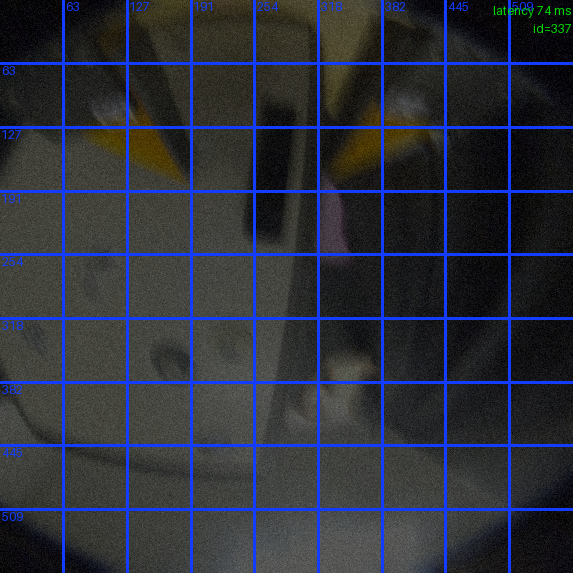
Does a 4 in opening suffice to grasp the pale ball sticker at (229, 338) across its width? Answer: yes
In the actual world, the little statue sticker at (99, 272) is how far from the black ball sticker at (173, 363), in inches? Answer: 4.5
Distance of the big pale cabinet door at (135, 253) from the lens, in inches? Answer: 7.9
